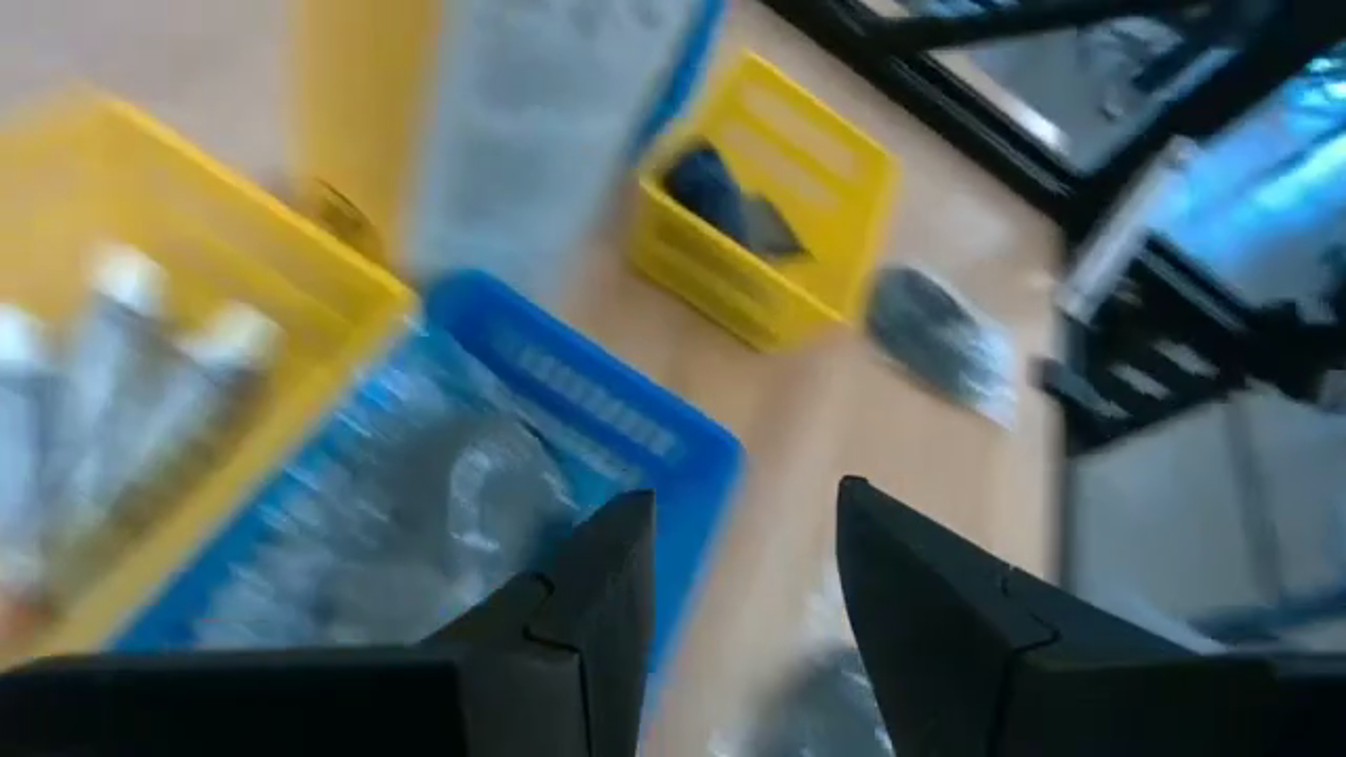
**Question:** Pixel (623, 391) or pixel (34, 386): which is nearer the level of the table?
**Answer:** Pixel (34, 386).

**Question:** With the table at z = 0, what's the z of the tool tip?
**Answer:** 15.5 cm.

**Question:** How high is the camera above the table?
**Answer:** 24.4 cm.

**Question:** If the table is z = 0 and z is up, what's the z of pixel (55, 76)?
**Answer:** 0.0 cm.

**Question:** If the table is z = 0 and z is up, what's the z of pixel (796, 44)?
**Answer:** 0.0 cm.

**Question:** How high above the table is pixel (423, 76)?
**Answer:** 12.8 cm.

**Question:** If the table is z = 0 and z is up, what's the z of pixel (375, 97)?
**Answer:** 11.3 cm.

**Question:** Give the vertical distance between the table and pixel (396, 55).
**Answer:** 12.9 cm.

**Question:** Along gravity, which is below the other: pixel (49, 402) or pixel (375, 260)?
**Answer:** Pixel (49, 402).

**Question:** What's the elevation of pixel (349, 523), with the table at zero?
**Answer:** 4.8 cm.

